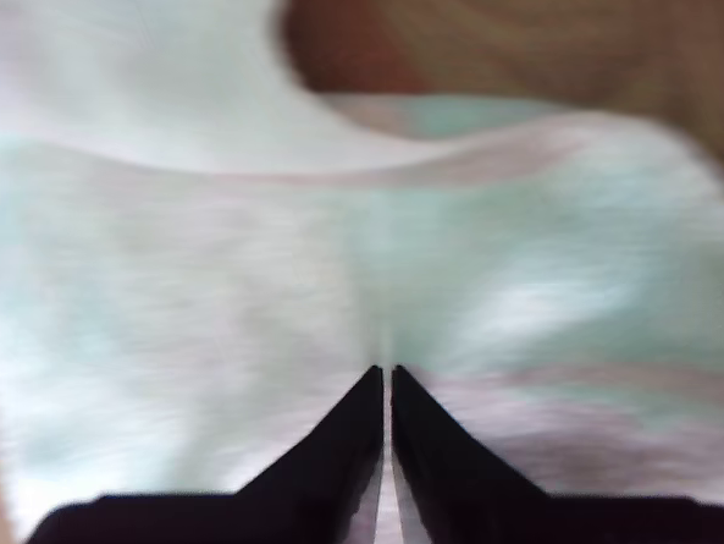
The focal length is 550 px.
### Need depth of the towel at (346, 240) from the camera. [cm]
14.0

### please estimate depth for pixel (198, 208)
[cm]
16.6

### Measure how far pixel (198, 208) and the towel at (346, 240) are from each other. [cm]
5.2

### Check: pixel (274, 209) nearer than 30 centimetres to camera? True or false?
True

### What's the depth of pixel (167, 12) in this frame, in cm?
17.4

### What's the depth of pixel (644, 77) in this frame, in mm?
112

